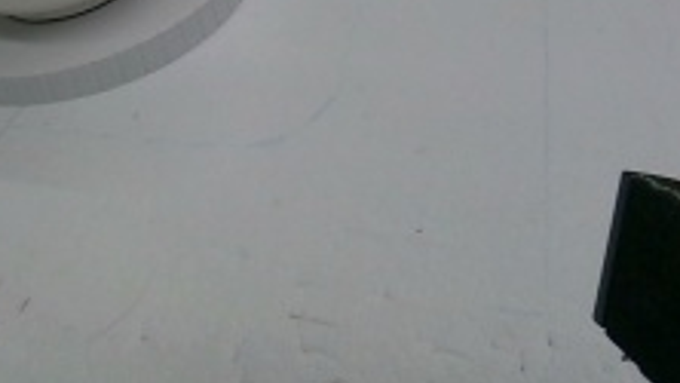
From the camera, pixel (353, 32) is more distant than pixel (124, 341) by 9 centimeters.
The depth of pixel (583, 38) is 26 centimeters.
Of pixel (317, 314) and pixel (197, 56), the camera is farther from pixel (197, 56).
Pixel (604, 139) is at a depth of 22 centimeters.
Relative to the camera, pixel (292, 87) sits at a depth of 25 centimeters.
